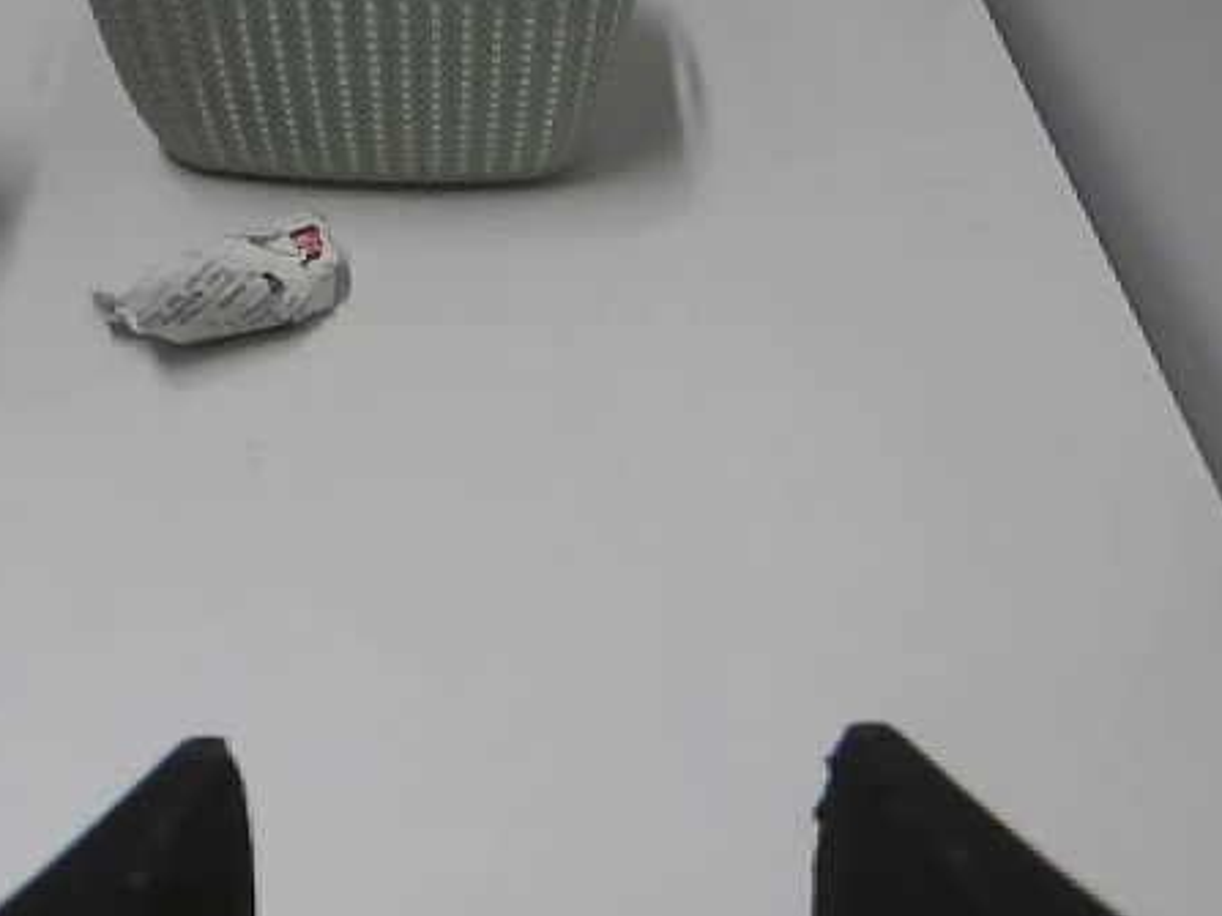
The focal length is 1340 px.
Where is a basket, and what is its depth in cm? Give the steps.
Position in the image: (433, 69)
Edge pixels: (118, 68), (608, 68)
Size in the image = 608 - 118 = 490 px
Physical size ≈ 17.3 cm
Distance from the camera = focal length * physical size / size in the image = 1340 * 17.3 / 490 = 47.3 cm
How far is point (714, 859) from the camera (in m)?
0.352
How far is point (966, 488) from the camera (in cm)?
43.4
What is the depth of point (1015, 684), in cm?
38.9
